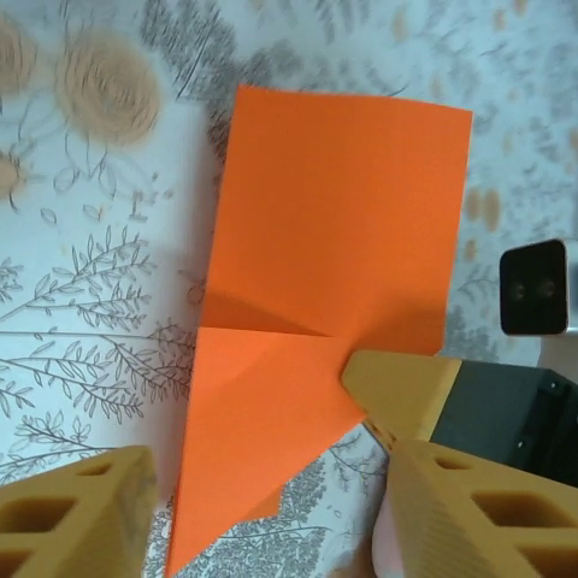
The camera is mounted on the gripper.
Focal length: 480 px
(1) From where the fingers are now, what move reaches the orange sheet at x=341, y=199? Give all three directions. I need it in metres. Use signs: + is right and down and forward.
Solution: [+0.028, -0.024, +0.112]
